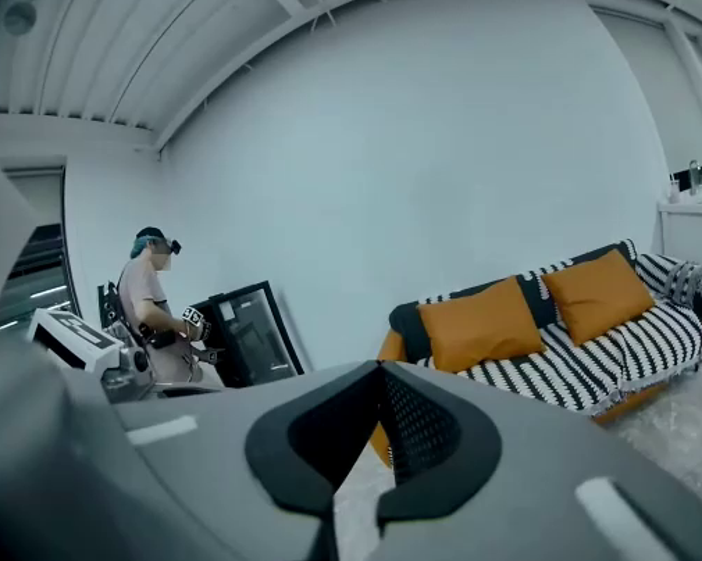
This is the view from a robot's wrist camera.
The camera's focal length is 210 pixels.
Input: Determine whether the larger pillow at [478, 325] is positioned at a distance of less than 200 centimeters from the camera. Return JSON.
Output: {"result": true}
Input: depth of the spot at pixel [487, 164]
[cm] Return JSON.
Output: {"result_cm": 83.6}
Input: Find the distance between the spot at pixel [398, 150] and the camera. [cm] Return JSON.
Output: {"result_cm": 99.1}
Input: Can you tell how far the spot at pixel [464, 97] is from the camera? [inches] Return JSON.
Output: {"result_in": 30.5}
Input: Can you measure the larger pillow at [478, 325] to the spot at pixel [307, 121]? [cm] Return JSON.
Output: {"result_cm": 151.4}
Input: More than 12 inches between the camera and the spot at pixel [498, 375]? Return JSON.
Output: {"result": true}
